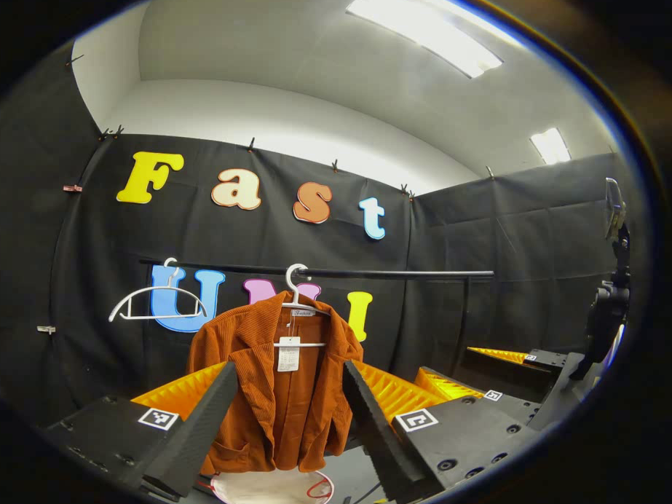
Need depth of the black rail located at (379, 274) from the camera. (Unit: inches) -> 17.4 in
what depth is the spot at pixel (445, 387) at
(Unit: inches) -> 4.1 in
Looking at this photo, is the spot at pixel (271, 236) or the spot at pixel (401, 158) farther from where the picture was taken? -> the spot at pixel (401, 158)
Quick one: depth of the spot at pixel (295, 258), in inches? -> 41.2 in
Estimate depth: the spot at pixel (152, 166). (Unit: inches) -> 31.4 in
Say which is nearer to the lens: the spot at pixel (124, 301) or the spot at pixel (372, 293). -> the spot at pixel (124, 301)
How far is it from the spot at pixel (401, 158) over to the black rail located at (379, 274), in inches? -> 79.1 in
